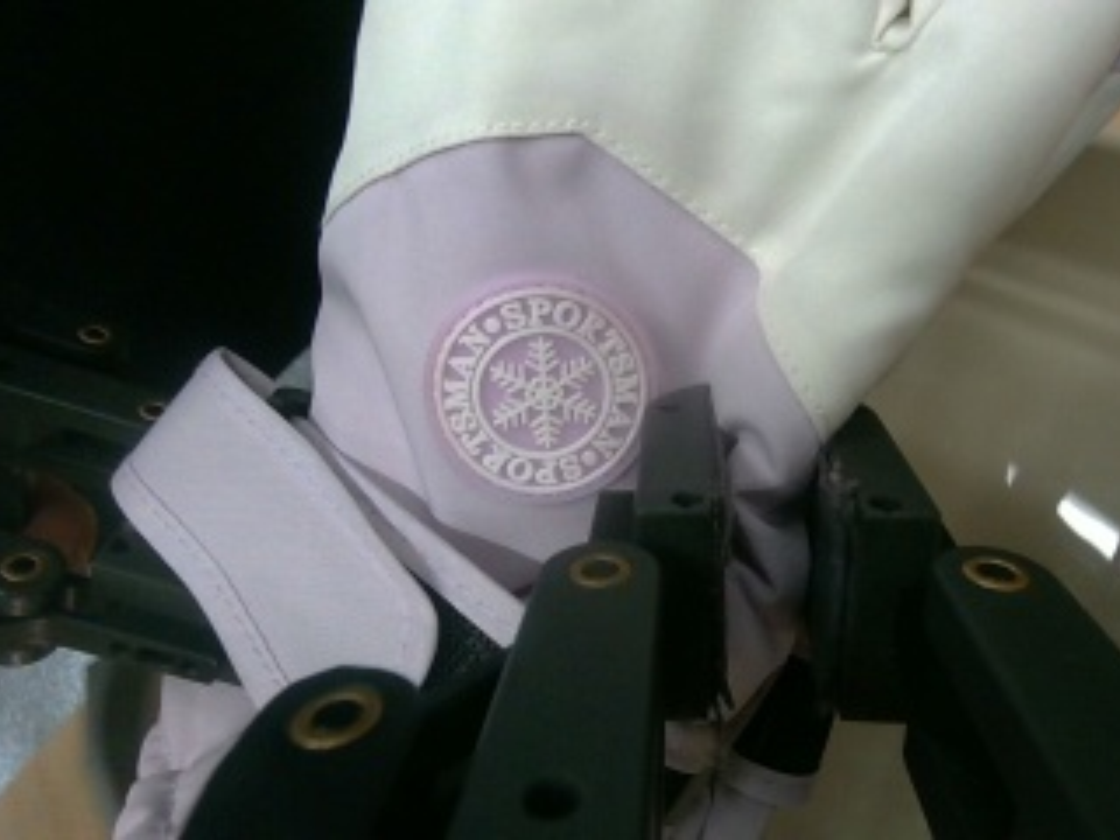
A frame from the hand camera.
How wide does the round snowflake badge measure in centimeters?
Answer:
2.6cm
At what distance from the camera does the round snowflake badge appear in centimeters?
Answer:
9.5cm
Let me know the depth of the glove. (Unit: centimeters)
Answer:
9.3cm
